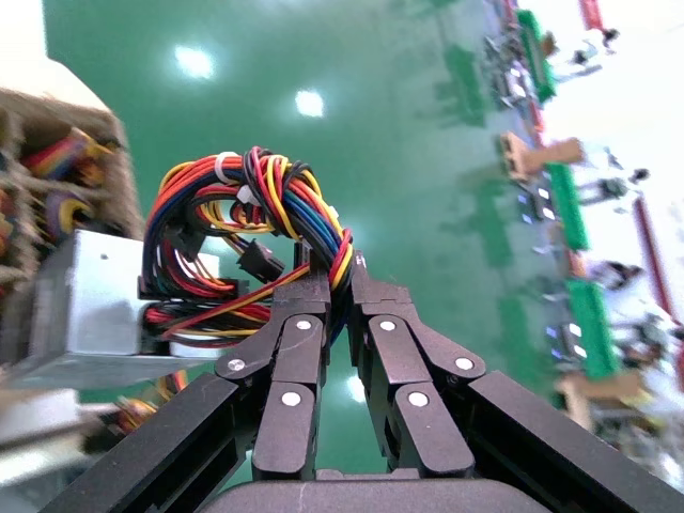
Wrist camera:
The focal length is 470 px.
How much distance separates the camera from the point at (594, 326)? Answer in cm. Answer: roughly 351.9 cm
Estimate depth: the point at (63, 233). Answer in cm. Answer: roughly 41.1 cm
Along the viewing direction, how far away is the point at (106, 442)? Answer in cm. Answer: roughly 46.0 cm
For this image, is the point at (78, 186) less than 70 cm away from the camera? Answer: yes
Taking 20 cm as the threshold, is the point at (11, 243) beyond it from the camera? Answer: yes
